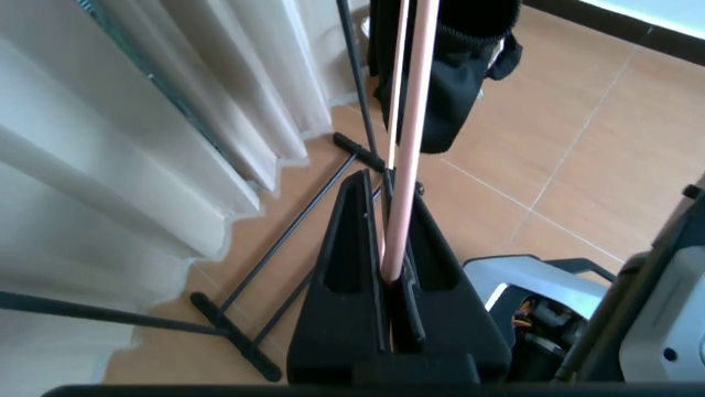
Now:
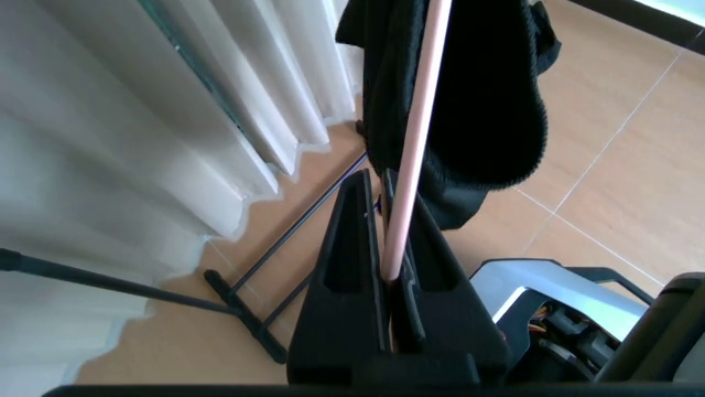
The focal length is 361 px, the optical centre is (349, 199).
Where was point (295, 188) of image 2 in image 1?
[277, 203]
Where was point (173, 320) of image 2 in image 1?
[161, 346]
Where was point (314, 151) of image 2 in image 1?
[293, 166]
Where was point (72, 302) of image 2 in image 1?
[53, 337]
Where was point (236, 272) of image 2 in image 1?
[223, 293]
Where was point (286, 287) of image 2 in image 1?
[274, 303]
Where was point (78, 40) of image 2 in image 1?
[46, 71]
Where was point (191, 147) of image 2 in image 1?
[169, 171]
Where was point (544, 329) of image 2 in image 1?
[530, 323]
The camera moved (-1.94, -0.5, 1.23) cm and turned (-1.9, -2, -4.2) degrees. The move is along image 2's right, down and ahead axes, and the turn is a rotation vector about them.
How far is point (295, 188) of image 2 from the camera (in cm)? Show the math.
In image 1: (277, 203)
Lens distortion: small
Without the rotation = (277, 203) rotated by (1.9, 2, 4.2) degrees = (290, 186)
Shift in x = 290 - 295 = -5 px, too small to triangulate
Depth ≈ 133.1 cm
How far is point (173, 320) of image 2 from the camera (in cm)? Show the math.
In image 1: (161, 346)
Lens distortion: small
Without the rotation = (161, 346) rotated by (1.9, 2, 4.2) degrees = (169, 317)
Shift in x = 169 - 173 = -4 px, too small to triangulate
Depth ≈ 121.6 cm
